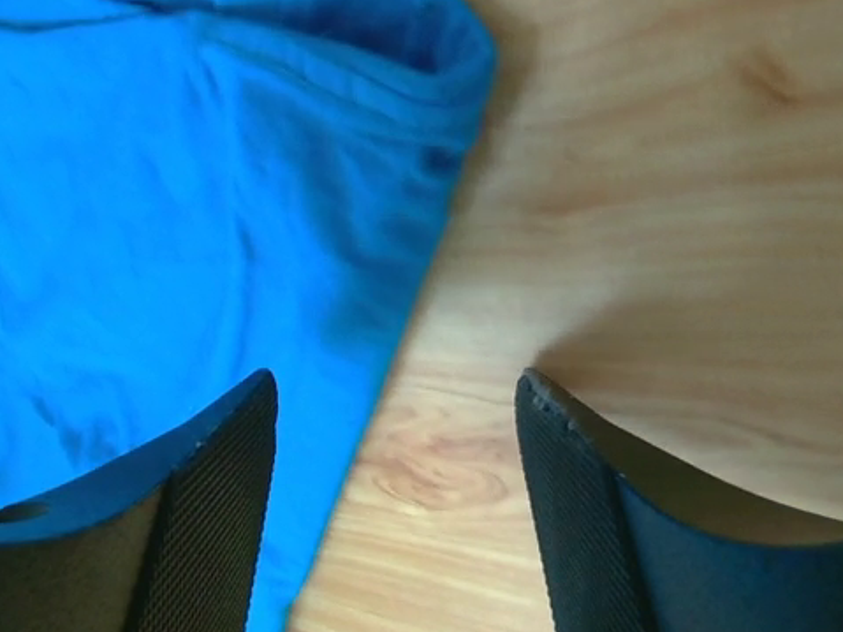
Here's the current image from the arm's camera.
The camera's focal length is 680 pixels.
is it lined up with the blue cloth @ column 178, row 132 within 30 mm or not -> Nope
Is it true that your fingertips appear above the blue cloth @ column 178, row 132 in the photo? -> Nope.
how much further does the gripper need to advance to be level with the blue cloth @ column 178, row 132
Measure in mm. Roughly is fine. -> 55 mm.
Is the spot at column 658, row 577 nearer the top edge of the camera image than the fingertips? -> Nope.
